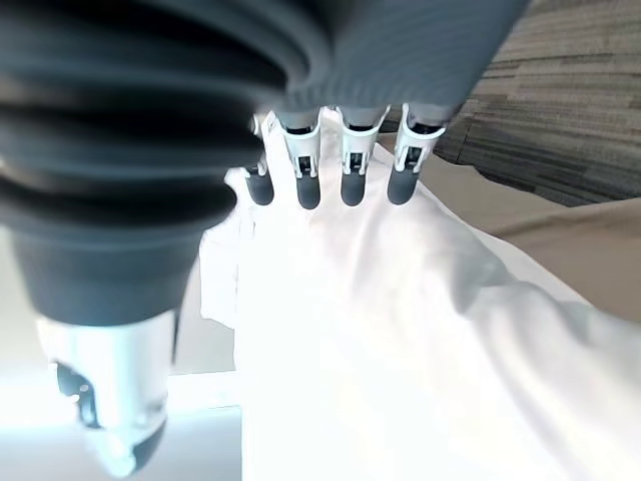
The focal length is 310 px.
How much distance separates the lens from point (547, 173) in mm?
698

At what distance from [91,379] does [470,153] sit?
3.339 feet

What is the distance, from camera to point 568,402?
0.513 ft

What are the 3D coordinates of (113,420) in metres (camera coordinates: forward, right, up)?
(0.086, -0.052, -0.045)

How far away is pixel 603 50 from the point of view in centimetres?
58.0

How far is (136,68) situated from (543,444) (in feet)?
0.725

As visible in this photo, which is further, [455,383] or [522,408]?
[455,383]

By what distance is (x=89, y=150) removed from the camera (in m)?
0.051

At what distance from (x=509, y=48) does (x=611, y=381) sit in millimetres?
909

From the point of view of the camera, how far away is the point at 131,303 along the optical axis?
70mm

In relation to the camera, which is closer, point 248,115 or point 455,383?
point 248,115

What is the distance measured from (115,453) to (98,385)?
0.096 feet

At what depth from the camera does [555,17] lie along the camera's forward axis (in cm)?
65.9

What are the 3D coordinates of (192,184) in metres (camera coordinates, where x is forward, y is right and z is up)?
(0.065, -0.023, 0.015)

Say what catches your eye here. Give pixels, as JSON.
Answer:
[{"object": "duvet", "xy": [400, 341]}]

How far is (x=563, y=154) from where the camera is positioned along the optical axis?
66.6 cm

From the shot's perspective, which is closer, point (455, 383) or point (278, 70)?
point (278, 70)

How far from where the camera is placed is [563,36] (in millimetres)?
647
